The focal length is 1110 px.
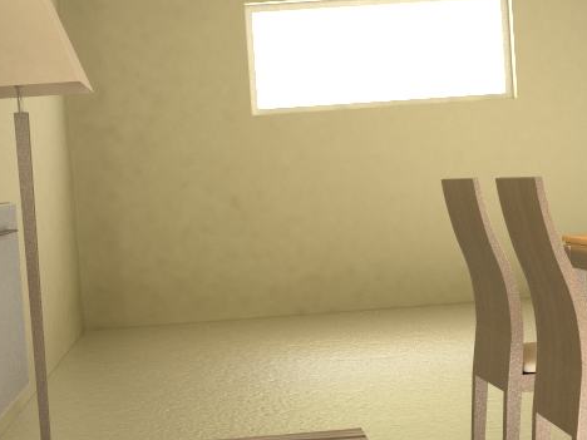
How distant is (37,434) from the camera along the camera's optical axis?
191 inches

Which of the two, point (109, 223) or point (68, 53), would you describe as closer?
point (68, 53)

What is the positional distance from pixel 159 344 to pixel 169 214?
1290mm

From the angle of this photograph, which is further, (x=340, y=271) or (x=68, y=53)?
(x=340, y=271)

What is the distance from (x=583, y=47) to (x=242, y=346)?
3.63 metres

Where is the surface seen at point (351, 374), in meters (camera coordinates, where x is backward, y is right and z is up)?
(-5.86, 0.30, -0.81)

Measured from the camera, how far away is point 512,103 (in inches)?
336

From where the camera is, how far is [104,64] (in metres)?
8.28

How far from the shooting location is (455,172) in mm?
8521

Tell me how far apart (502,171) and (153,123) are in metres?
2.67

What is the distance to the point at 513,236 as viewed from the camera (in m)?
2.95

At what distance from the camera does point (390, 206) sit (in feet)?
27.9

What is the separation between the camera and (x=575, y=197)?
28.2 feet

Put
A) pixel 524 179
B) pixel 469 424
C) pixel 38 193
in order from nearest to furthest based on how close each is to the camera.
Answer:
pixel 524 179 < pixel 469 424 < pixel 38 193

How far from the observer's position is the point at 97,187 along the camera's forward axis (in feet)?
27.2

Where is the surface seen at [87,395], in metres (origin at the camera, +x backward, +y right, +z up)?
(-5.71, -1.07, -0.91)

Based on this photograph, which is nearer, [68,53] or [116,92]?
[68,53]

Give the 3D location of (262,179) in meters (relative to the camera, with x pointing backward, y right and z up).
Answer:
(-8.40, -0.23, 0.30)

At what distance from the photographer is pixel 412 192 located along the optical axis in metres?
8.50

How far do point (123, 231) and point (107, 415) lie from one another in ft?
10.8

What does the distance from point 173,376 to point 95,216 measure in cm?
251

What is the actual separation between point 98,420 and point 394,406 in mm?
1351

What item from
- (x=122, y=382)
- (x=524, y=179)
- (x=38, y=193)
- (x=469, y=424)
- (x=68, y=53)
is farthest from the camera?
(x=38, y=193)
